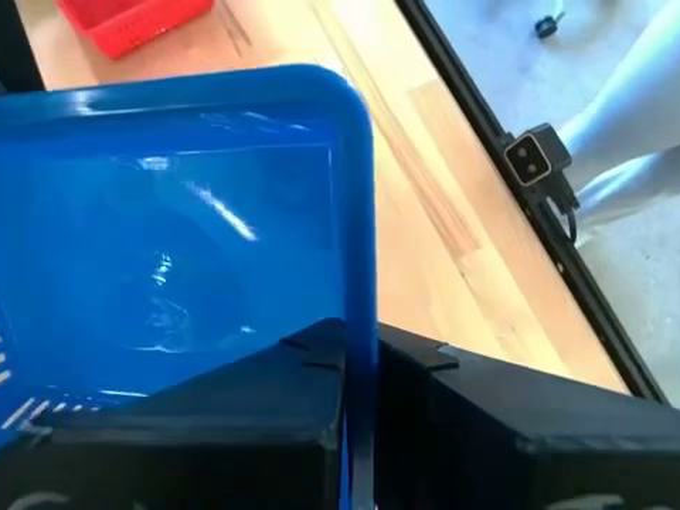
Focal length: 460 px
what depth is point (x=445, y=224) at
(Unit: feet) 1.5
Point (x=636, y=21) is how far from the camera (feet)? 5.5
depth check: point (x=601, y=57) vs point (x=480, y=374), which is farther point (x=601, y=57)
